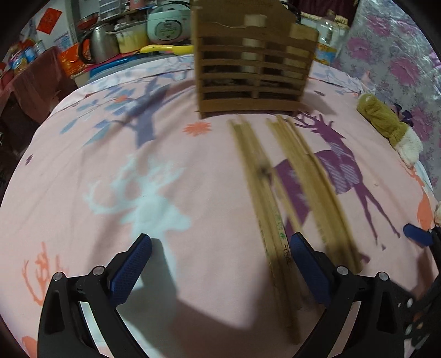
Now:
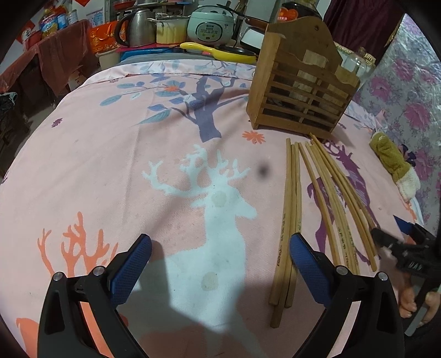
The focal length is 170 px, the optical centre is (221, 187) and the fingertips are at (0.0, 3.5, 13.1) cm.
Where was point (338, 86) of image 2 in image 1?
[291, 44]
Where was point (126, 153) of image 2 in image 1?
[73, 178]
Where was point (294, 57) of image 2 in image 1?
[218, 25]
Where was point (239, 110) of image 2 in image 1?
[186, 102]
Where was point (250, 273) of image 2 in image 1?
[183, 294]
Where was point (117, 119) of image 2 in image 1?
[70, 145]
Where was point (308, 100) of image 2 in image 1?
[256, 70]
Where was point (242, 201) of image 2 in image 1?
[172, 210]
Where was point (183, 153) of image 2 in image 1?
[117, 167]
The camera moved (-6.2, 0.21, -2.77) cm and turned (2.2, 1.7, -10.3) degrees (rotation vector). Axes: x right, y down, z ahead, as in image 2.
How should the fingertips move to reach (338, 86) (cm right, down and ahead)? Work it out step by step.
Same point in image 1: (291, 44)
Lens distortion: too large to triangulate
Estimated depth ≈ 16.2 cm
Right of the camera ≈ 16.2 cm
Down from the camera ≈ -14.0 cm
Offset = (right, down, depth) − fingertips = (16.2, -14.0, 16.2) − (0.0, 3.5, 13.1) = (16.2, -17.5, 3.1) cm
Between the fingers? no
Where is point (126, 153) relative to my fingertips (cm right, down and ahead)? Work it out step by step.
Same point in image 1: (73, 178)
Lens distortion: too large to triangulate
Estimated depth ≈ 15.6 cm
Right of the camera ≈ -9.9 cm
Down from the camera ≈ -3.6 cm
Offset = (right, down, depth) − fingertips = (-9.9, -3.6, 15.6) − (0.0, 3.5, 13.1) = (-9.9, -7.1, 2.5) cm
Between the fingers? no
